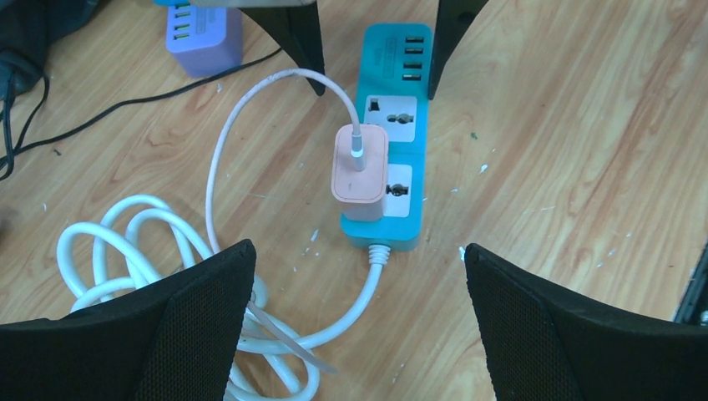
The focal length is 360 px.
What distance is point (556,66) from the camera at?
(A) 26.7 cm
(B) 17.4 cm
(A) 26.7 cm

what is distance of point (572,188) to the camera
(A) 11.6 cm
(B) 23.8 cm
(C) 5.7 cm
(B) 23.8 cm

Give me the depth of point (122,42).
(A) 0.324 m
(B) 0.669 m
(A) 0.324 m

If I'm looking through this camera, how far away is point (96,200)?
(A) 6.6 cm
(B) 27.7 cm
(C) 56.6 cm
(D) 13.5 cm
(B) 27.7 cm

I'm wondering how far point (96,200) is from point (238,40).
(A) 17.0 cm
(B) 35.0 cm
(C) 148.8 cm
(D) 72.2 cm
(A) 17.0 cm

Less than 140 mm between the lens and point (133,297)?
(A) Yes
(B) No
(A) Yes

